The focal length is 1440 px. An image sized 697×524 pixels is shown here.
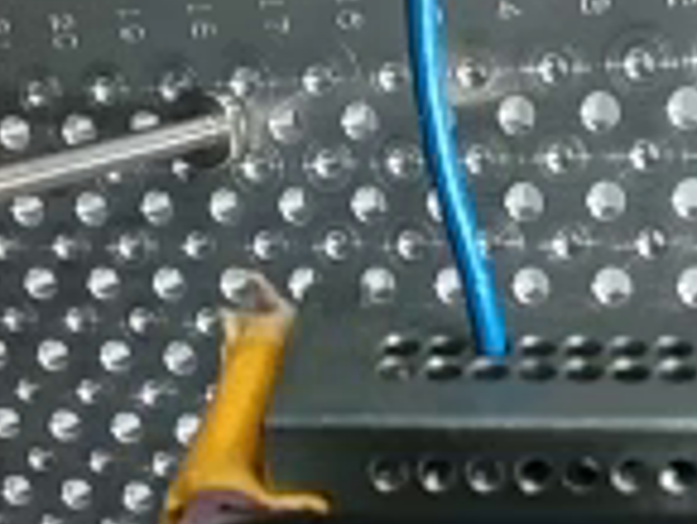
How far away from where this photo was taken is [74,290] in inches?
15.58

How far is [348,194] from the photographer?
1.152 feet

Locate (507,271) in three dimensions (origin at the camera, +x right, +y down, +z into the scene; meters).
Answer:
(0.037, 0.002, 0.337)

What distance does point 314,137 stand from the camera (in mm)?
352

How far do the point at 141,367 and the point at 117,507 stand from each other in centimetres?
4.3

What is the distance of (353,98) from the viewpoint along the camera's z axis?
13.56 inches

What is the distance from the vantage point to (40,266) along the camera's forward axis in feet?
1.31

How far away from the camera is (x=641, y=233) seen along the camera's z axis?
0.32 meters

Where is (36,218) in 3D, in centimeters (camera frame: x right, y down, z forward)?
(-8.3, -1.1, 40.0)

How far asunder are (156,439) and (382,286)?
0.276ft

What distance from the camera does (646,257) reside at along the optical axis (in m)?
0.32

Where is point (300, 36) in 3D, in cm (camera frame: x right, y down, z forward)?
(-1.1, -5.4, 34.7)

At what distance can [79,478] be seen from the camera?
41.1 cm

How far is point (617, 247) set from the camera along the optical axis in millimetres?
323

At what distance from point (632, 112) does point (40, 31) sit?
0.16 meters
